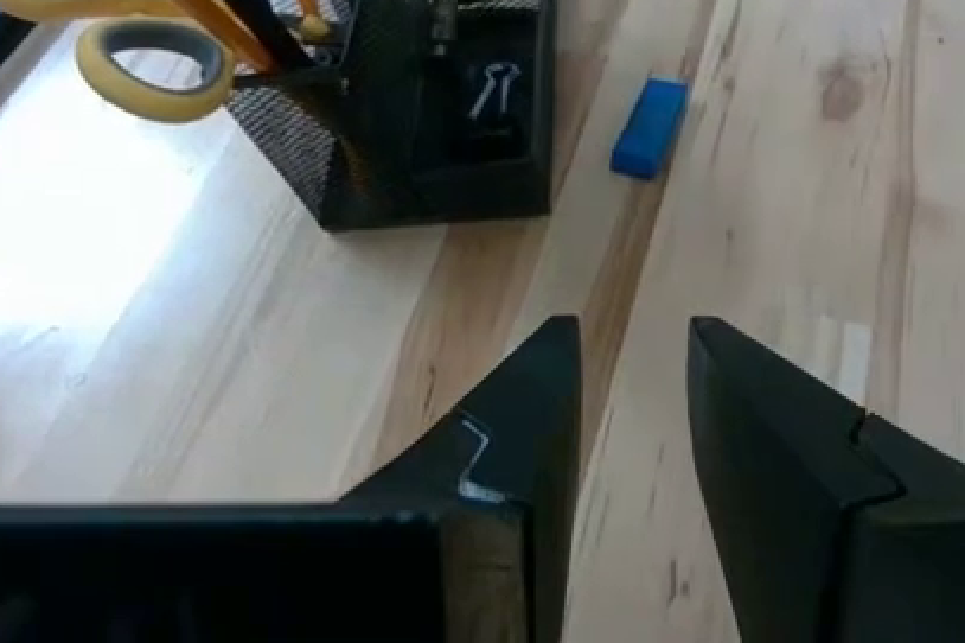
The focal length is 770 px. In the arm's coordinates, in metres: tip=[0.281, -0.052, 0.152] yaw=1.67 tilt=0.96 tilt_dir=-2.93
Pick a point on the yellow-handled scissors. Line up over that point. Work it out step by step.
Yellow-handled scissors: pixel (110, 8)
Where the gripper would land: (696, 576)
Gap right in the picture ≈ -0.147 m
Gap up in the picture ≈ 0.127 m
Picture right, in the arm's axes = (cos(yaw), sin(yaw)) = (cos(1.67), sin(1.67)) = (-0.099, 0.995)
Picture up, in the arm's axes = (-sin(yaw), cos(yaw)) = (-0.995, -0.099)
Move = gap right × picture right + gap up × picture up = -0.147 × (-0.099, 0.995) + 0.127 × (-0.995, -0.099) = (-0.112, -0.159) m
Target = tip + move = (0.281, -0.052) + (-0.112, -0.159) = (0.169, -0.211) m
Distance to move = √((-0.112)² + (-0.159)²) = 0.194 m
Lined up before moving (within 0.02 m)? 0.194 ≥ 0.02, so no
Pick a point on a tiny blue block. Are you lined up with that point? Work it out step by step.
Tiny blue block: pixel (643, 126)
Where the gripper would land: (696, 576)
Gap right in the picture ≈ -0.007 m
Gap up in the picture ≈ 0.182 m
Picture right, in the arm's axes = (cos(yaw), sin(yaw)) = (cos(1.67), sin(1.67)) = (-0.099, 0.995)
Picture up, in the arm's axes = (-sin(yaw), cos(yaw)) = (-0.995, -0.099)
Move = gap right × picture right + gap up × picture up = -0.007 × (-0.099, 0.995) + 0.182 × (-0.995, -0.099) = (-0.180, -0.025) m
Target = tip + move = (0.281, -0.052) + (-0.180, -0.025) = (0.101, -0.077) m
Distance to move = √((-0.180)² + (-0.025)²) = 0.182 m
Lined up (within 0.02 m)? 0.182 ≥ 0.02, so no
